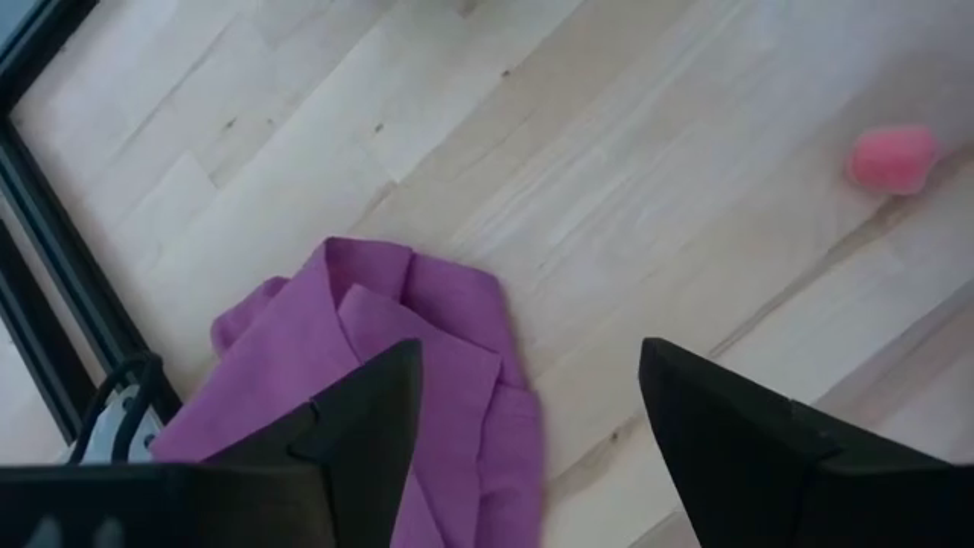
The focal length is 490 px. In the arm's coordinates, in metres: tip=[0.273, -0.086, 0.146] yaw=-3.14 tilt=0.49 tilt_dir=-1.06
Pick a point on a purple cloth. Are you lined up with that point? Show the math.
Purple cloth: pixel (373, 296)
Where the gripper would land: (586, 336)
Error right in the picture ~ -0.093 m
Error up in the picture ~ 0.021 m
Picture right, in the arm's axes = (cos(yaw), sin(yaw)) = (cos(-3.14), sin(-3.14)) = (-1.000, -0.002)
Picture up, in the arm's axes = (-sin(yaw), cos(yaw)) = (0.002, -1.000)
Move = error right * picture right + error up * picture up = -0.093 * (-1.000, -0.002) + 0.021 * (0.002, -1.000) = (0.093, -0.021) m
New position = tip + move = (0.273, -0.086) + (0.093, -0.021) = (0.366, -0.107) m
Distance to move = sqrt(0.093**2 + (-0.021)**2) = 0.095 m
Lined up (within 0.02 m)? 0.095 >= 0.02, so no
